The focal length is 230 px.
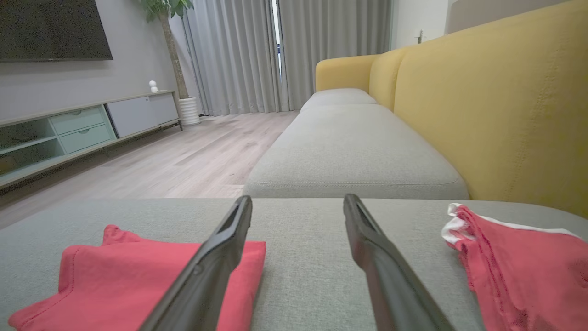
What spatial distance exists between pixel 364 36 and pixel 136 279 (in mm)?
3701

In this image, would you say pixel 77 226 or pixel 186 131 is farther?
pixel 186 131

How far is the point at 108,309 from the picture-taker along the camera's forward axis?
19.6cm

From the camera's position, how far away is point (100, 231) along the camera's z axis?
1.173 feet

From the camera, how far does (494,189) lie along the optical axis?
0.478m

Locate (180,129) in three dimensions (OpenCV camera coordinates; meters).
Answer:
(-1.509, -0.716, 2.995)

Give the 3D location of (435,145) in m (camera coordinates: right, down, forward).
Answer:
(0.474, -0.128, 0.753)

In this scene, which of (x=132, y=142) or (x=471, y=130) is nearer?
(x=471, y=130)

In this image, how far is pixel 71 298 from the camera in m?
0.208

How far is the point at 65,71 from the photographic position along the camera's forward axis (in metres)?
1.874

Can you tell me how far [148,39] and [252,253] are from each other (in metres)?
3.595

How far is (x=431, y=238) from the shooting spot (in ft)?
0.924

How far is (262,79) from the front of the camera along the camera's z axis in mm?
3517

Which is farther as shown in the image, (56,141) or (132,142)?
(132,142)

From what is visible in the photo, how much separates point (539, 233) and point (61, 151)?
2.480m

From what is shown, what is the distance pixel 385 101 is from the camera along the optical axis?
5.155 ft

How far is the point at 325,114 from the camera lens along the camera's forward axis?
1151 mm

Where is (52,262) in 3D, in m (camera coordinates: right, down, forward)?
(-0.332, 0.109, 0.294)

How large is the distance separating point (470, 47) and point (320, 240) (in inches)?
26.77

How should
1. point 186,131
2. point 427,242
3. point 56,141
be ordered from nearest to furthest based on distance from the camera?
point 427,242
point 56,141
point 186,131

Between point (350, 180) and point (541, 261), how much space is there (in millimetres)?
375

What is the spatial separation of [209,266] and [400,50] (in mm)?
1804

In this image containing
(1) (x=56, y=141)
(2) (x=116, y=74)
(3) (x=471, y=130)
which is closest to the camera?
(3) (x=471, y=130)
